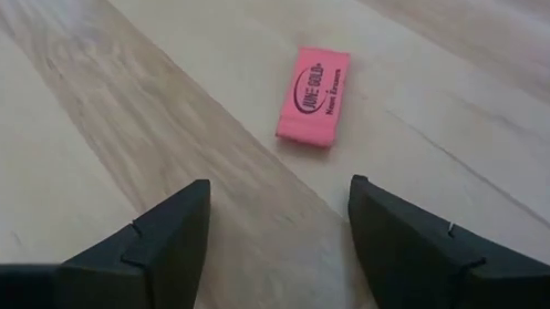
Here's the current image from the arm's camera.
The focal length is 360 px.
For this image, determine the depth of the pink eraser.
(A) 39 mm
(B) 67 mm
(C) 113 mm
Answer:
C
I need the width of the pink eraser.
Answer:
18 mm
